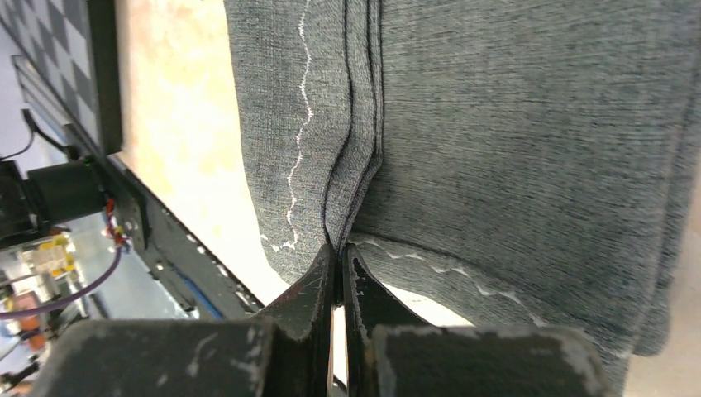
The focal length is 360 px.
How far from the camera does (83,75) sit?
0.998 ft

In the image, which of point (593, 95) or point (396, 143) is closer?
point (593, 95)

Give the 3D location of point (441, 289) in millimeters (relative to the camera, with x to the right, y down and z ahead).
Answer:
(36, 35, 140)

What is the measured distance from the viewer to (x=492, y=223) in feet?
0.393

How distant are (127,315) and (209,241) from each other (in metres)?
0.411

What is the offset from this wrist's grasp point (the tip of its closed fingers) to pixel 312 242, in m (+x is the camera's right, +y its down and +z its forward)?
(-0.013, -0.002, 0.006)

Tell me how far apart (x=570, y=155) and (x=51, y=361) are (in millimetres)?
110

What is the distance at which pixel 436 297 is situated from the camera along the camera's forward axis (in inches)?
5.64

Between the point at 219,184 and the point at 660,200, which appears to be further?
the point at 219,184

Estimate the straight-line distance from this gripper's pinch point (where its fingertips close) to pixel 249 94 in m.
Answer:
0.082

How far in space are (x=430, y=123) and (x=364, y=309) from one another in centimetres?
7.2

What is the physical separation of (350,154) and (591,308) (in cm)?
9.4

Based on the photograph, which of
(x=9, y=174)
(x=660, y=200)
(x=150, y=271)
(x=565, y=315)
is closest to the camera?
(x=660, y=200)

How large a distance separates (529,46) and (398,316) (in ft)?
0.261

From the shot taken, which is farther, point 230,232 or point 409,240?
point 230,232

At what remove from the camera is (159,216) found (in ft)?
1.156

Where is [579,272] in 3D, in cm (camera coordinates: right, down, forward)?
(6.5, 2.0, 10.1)

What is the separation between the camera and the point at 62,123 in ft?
1.525

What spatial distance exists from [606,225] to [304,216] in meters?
0.107

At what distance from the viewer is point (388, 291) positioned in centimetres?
9.4

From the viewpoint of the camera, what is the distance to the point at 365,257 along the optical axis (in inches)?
6.33

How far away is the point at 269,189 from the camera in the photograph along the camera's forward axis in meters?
0.168

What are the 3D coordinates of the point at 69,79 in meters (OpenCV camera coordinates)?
(-0.263, -0.113, 0.330)

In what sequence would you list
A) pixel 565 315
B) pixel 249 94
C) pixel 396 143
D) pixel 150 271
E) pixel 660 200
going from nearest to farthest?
pixel 660 200
pixel 565 315
pixel 396 143
pixel 249 94
pixel 150 271

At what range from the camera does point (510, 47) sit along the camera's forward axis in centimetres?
10.0

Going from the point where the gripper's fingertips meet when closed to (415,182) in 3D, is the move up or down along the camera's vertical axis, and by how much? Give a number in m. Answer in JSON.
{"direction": "up", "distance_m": 0.028}

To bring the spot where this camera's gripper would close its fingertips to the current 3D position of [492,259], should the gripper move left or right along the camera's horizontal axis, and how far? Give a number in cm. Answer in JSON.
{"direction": "right", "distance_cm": 5.3}
